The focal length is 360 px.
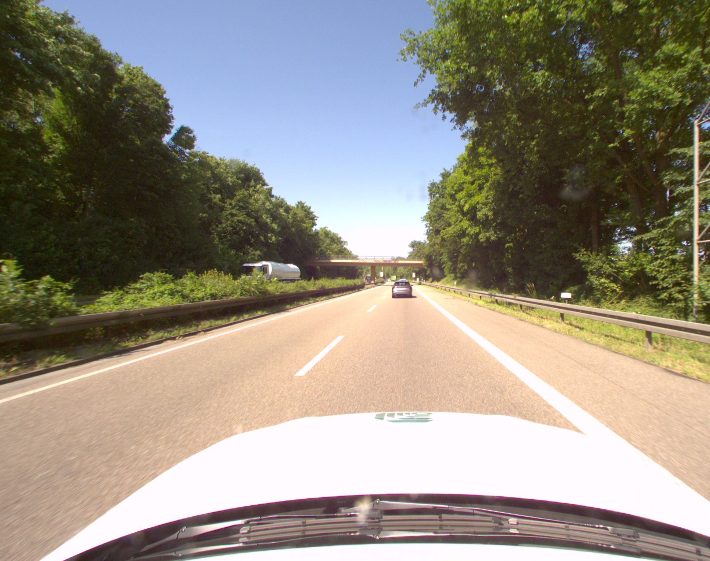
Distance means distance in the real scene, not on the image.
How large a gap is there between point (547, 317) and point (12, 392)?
14222 mm

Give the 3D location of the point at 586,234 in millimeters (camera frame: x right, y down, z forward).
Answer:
(10956, -2152, 15489)

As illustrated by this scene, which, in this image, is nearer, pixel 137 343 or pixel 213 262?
pixel 137 343

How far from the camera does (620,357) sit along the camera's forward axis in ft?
20.2

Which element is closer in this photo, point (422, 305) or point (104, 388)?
point (104, 388)

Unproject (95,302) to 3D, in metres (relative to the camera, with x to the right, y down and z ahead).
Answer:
(-7.06, 0.60, 10.84)

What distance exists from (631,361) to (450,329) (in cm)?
526

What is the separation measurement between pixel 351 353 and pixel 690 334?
6.13 meters

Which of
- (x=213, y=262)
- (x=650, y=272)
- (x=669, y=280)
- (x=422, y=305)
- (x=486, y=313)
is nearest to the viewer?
(x=669, y=280)

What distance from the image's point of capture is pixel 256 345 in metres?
8.89

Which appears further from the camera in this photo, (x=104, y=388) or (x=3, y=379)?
(x=3, y=379)

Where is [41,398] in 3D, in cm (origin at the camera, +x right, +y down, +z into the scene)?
(-411, 155, 532)

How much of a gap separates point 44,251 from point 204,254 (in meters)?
18.0

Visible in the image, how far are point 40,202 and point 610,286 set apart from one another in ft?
119

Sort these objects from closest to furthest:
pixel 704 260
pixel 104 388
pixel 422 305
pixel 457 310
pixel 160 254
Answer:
pixel 104 388 < pixel 704 260 < pixel 457 310 < pixel 422 305 < pixel 160 254

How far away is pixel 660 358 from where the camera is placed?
5.79 m

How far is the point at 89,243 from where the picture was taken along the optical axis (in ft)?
94.5

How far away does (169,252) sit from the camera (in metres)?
38.9

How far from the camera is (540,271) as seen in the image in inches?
793

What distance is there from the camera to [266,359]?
7.26m

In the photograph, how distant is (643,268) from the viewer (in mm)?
10283

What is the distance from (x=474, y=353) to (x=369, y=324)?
5.66 metres

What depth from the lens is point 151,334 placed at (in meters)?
10.2
